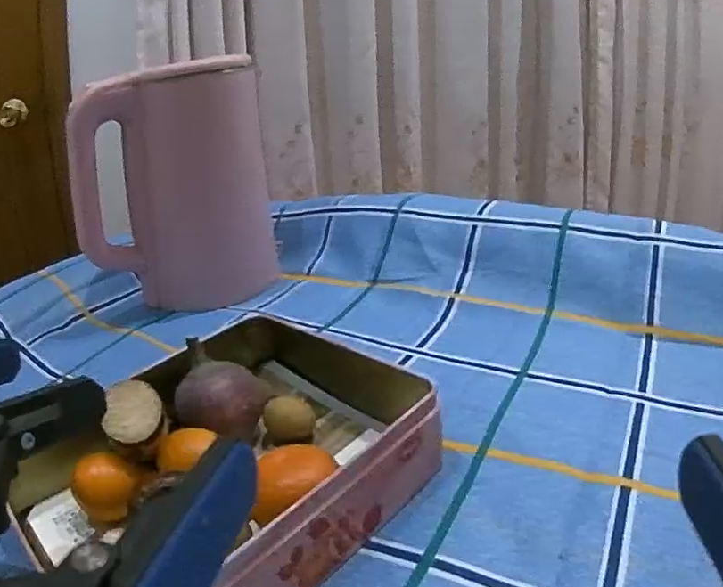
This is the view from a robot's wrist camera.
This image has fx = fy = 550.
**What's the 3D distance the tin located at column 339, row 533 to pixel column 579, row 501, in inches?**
Approximately 4.5 in.

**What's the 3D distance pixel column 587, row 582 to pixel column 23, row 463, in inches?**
Approximately 11.3 in.

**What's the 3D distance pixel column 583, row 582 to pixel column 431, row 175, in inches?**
Approximately 49.1 in.

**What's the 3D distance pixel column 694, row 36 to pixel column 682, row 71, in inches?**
Approximately 7.8 in.

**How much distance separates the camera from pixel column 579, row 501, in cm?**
Approximately 23.2 cm.

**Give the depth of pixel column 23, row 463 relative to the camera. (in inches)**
Approximately 9.8 in.

